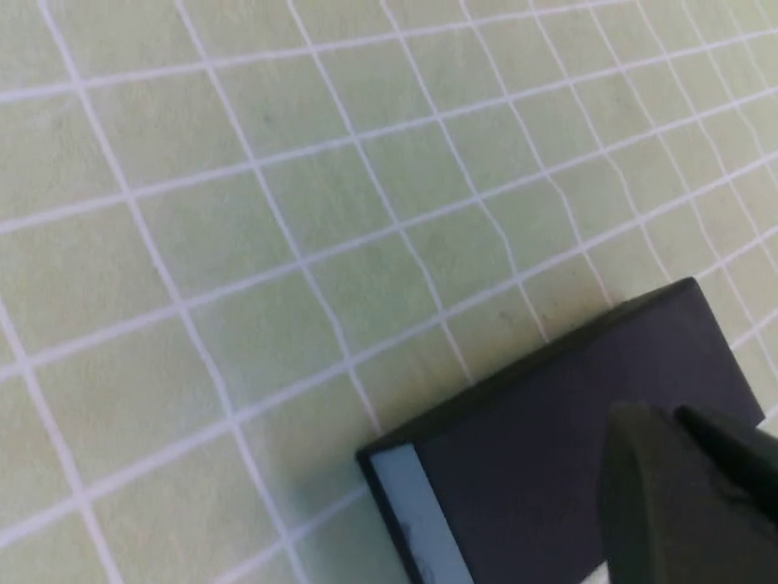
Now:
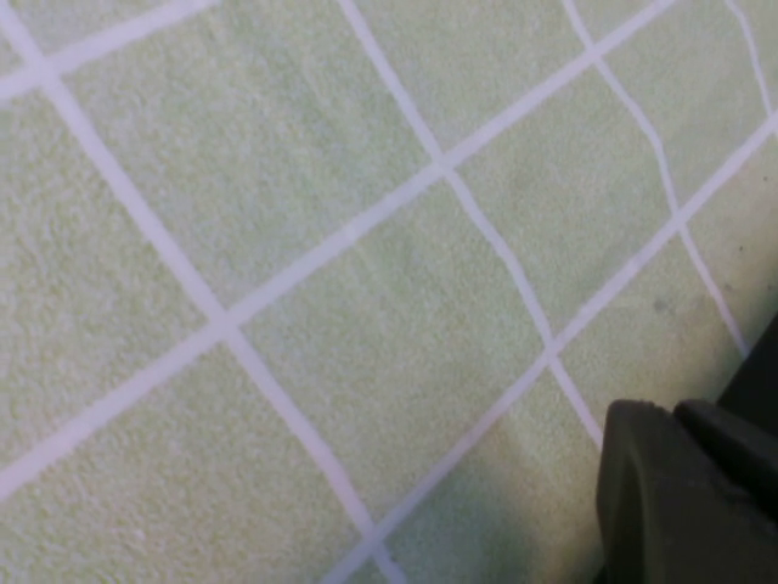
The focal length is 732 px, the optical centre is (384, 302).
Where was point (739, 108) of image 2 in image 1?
[558, 235]
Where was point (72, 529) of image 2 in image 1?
[241, 314]
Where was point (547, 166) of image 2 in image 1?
[447, 237]
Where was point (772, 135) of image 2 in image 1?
[579, 251]
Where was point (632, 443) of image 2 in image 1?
on the gripper
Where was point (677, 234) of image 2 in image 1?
[516, 285]
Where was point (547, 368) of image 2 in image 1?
[438, 321]
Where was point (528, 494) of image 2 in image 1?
[422, 371]
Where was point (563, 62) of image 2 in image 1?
[460, 198]
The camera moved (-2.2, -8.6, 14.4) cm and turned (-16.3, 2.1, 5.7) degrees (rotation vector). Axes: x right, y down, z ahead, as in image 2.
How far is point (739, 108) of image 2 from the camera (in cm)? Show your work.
In image 1: (558, 235)
Lens distortion: small
Corrected for the turn = (558, 235) rotated by (16.3, -2.1, -5.7) degrees = (523, -2)
Parallax in x = 523 - 739 = -216 px
Pixels from centre = 523 - 384 = 139 px
Depth = (focal length * move right - pixels from centre * move ahead) / parallax = (732 * (-2.2) - 139 * 14.4) / (-216) = (-1610.4 - 2001.6) / (-216) = -3612 / (-216) = 16.7 cm
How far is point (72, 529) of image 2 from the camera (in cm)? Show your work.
In image 1: (241, 314)
Lens distortion: small
Corrected for the turn = (241, 314) rotated by (16.3, -2.1, -5.7) degrees = (199, 117)
Parallax in y = 117 - 529 = -412 px
Pixels from centre = 117 - 302 = -185 px
Depth = (focal length * move down - pixels from centre * move ahead) / parallax = (732 * (-8.6) - (-185) * 14.4) / (-412) = (-6295.2 - (-2664)) / (-412) = -3631.2 / (-412) = 8.8 cm
